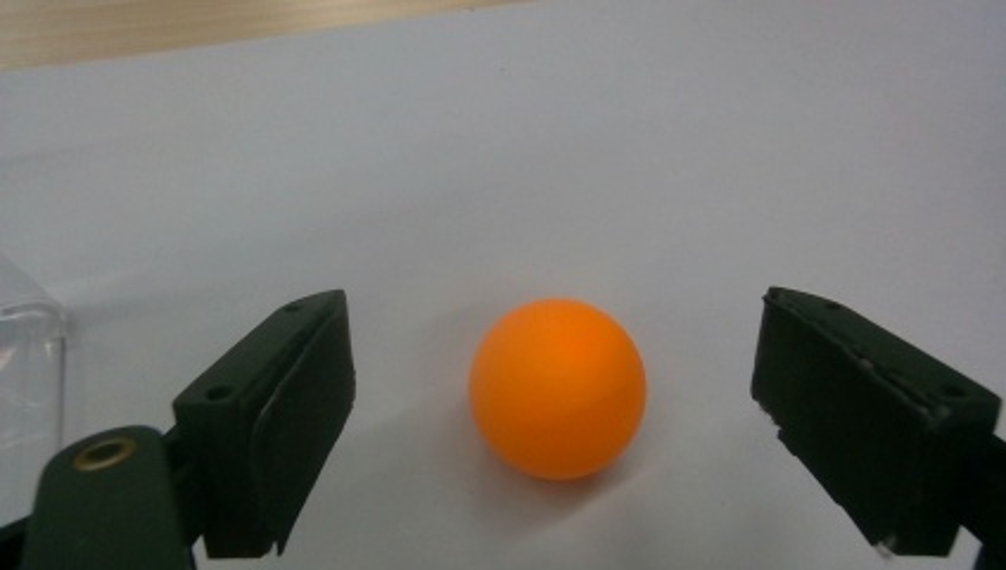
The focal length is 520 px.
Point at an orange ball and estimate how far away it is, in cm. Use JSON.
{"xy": [558, 388], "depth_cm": 10.1}
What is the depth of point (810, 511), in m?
0.13
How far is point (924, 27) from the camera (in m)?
0.28
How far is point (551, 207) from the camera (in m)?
0.17
